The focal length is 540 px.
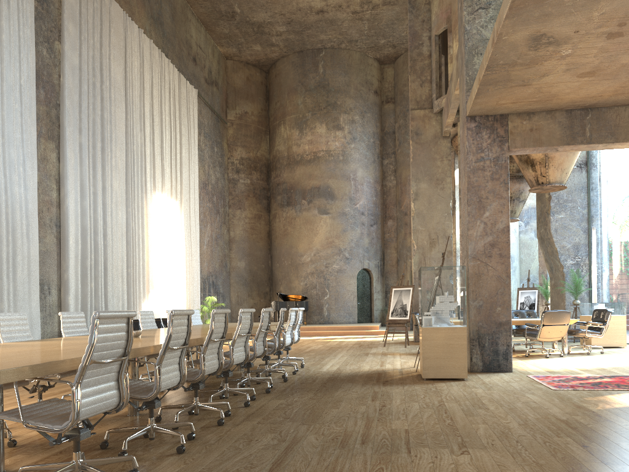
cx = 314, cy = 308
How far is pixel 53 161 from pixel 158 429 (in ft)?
29.9

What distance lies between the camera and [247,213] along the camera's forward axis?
23153mm

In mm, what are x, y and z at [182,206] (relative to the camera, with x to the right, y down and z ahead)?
(-4235, -3269, 17268)

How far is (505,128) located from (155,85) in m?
11.2

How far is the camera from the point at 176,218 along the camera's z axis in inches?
666

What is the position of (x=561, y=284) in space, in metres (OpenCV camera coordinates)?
(6.53, -0.65, 14.26)

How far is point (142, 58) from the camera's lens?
14795 millimetres

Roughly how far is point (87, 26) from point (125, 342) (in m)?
11.7

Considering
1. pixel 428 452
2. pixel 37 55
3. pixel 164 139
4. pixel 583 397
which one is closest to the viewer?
pixel 428 452

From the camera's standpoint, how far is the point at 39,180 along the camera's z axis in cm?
1060

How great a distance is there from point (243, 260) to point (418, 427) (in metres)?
19.2

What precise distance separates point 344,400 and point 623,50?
5.02 meters

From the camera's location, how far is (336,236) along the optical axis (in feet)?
72.1

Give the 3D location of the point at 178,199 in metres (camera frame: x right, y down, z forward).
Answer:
(-4.32, -3.48, 17.13)

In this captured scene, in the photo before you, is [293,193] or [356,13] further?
[293,193]

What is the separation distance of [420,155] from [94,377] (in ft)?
44.5

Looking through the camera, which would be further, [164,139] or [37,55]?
[164,139]

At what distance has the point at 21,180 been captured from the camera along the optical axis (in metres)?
9.84

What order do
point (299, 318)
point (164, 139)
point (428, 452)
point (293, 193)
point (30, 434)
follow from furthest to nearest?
point (293, 193), point (164, 139), point (299, 318), point (30, 434), point (428, 452)

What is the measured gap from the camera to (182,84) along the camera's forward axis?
1758 centimetres

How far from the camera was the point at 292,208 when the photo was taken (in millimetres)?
22452

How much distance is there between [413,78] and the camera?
15160 millimetres
